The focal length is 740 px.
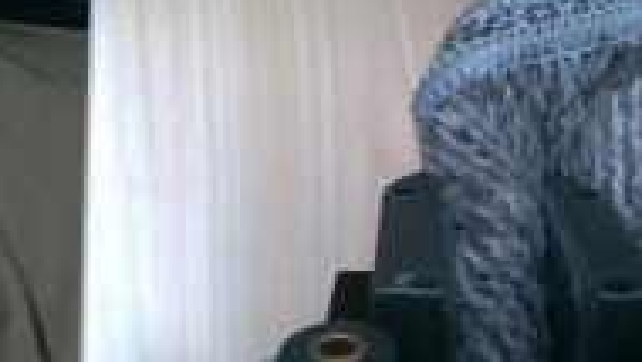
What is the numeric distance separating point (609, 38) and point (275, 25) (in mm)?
114

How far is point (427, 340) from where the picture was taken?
74 millimetres

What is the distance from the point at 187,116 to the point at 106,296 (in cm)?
4.7

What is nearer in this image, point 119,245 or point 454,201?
point 454,201

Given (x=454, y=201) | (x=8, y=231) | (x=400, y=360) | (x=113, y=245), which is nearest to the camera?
(x=400, y=360)

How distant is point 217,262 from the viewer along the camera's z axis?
17.1cm

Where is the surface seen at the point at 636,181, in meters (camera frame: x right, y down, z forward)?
(0.047, 0.000, 0.104)

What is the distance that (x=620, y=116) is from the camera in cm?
10.3

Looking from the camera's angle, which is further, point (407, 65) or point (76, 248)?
point (76, 248)

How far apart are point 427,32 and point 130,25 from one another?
8.0cm

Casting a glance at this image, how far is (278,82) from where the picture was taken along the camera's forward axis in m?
0.19

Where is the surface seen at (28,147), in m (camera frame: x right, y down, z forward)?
(-0.103, -0.012, 0.278)

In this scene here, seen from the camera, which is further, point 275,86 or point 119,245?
point 275,86

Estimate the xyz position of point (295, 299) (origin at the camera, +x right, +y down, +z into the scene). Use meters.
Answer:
(-0.005, 0.027, 0.170)

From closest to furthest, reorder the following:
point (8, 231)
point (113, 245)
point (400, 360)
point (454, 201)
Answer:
point (400, 360) → point (454, 201) → point (113, 245) → point (8, 231)

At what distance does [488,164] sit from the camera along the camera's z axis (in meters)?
0.10

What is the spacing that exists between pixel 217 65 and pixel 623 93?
0.377 ft

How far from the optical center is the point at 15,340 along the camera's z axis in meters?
0.27

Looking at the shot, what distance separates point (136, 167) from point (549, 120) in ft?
0.35

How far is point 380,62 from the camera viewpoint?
0.659 feet

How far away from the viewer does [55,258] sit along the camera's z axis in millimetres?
274

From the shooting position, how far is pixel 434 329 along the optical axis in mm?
73

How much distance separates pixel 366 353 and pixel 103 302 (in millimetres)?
109
